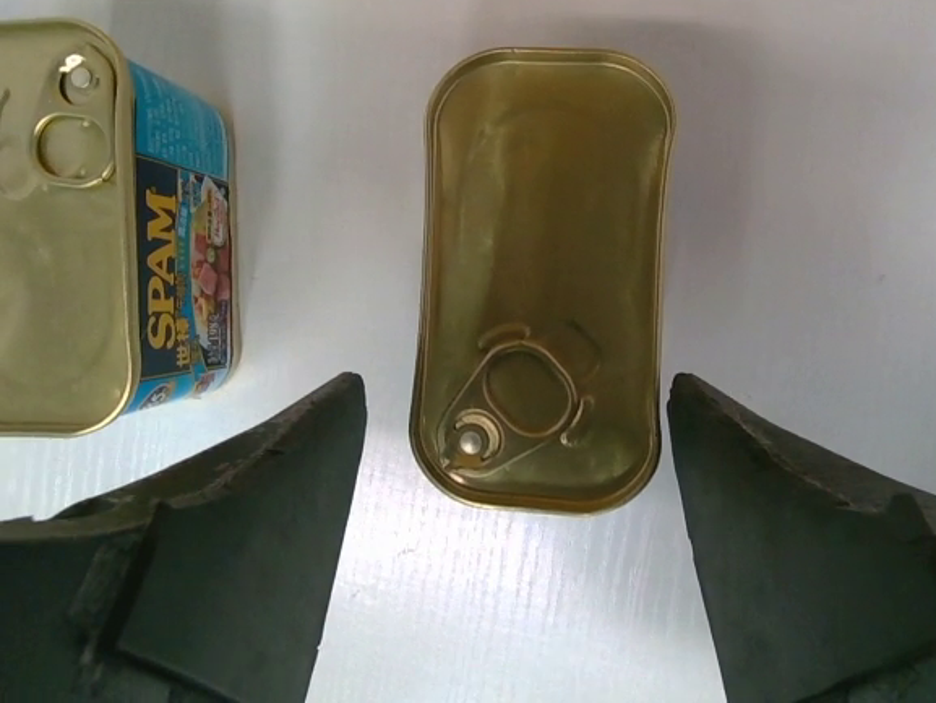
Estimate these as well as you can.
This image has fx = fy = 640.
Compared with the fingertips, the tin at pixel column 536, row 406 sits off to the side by 4 mm right.
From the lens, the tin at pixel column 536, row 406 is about 140 mm away.
